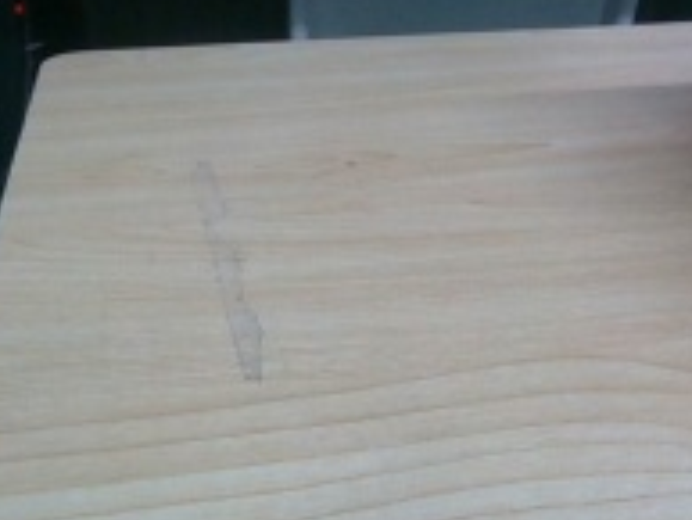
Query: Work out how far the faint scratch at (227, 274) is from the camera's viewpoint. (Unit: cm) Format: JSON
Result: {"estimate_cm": 28.7}
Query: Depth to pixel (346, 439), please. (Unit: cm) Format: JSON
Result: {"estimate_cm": 22.2}
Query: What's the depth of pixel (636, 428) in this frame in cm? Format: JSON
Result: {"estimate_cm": 23.0}
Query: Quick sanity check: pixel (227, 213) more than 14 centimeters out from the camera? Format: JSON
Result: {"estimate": true}
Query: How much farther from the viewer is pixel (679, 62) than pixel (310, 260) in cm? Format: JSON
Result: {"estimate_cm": 19.1}
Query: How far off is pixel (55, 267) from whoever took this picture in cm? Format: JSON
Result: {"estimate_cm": 28.6}
